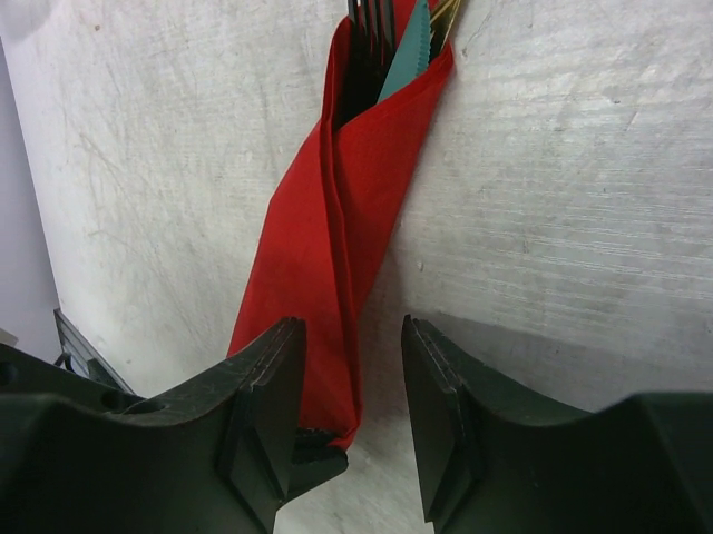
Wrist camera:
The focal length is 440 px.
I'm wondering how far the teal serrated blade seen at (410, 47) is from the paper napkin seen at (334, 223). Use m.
0.057 m
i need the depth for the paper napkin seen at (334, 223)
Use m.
0.144 m
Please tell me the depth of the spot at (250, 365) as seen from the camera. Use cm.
9.6 cm
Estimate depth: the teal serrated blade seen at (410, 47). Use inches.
5.0 in
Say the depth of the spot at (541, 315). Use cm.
12.6 cm
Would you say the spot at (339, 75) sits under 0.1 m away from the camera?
No
